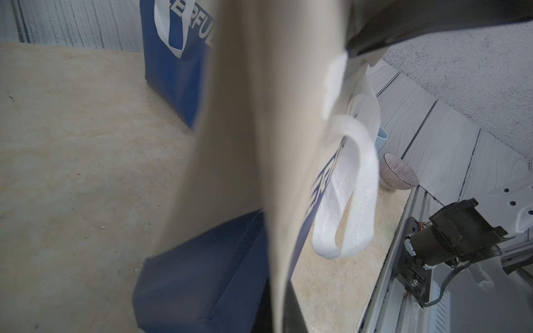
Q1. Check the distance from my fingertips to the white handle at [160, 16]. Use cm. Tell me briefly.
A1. About 36.4 cm from the white handle at [160, 16].

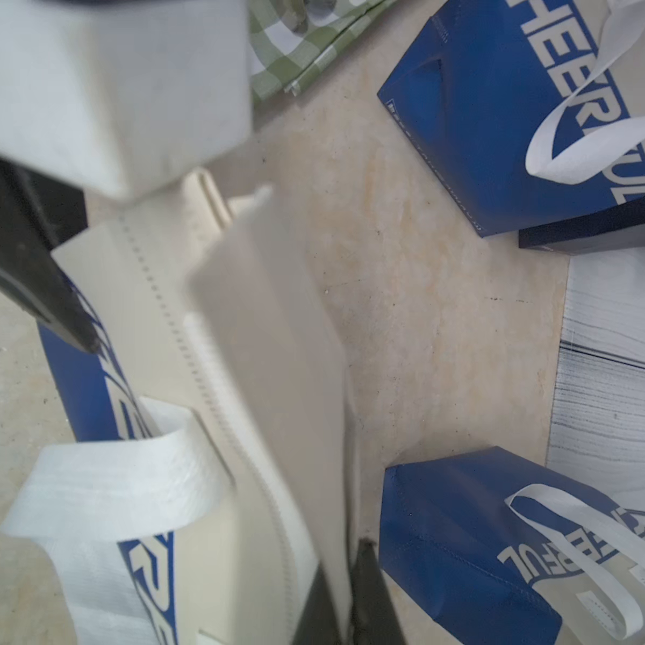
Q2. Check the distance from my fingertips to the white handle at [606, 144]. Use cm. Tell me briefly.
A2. About 26.5 cm from the white handle at [606, 144].

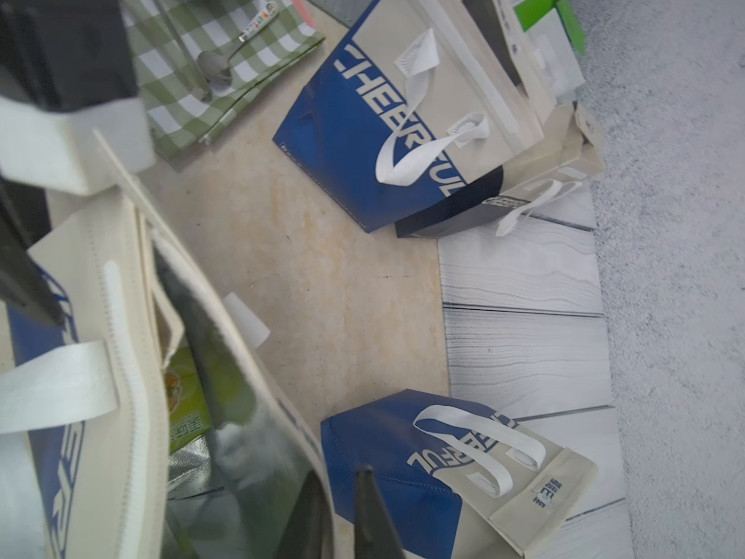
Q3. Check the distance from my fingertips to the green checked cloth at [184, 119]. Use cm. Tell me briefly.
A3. About 37.3 cm from the green checked cloth.

